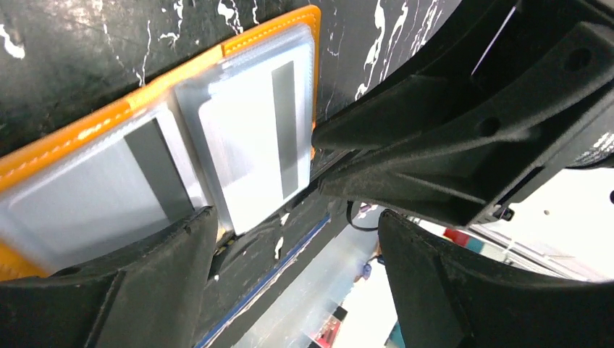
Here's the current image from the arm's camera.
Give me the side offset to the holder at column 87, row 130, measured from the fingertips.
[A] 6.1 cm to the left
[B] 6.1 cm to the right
A
